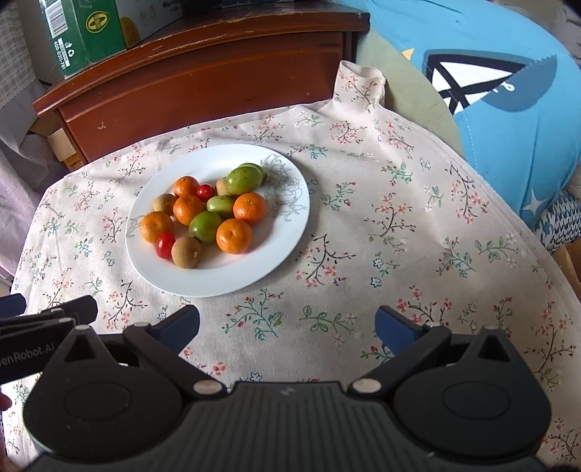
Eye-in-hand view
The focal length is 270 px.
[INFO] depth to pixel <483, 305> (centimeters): 20.2
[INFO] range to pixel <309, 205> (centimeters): 26.5
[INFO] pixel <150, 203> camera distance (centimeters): 28.6
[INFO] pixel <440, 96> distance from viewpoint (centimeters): 19.0
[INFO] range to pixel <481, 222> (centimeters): 18.5
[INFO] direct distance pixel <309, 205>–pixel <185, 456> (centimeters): 24.6
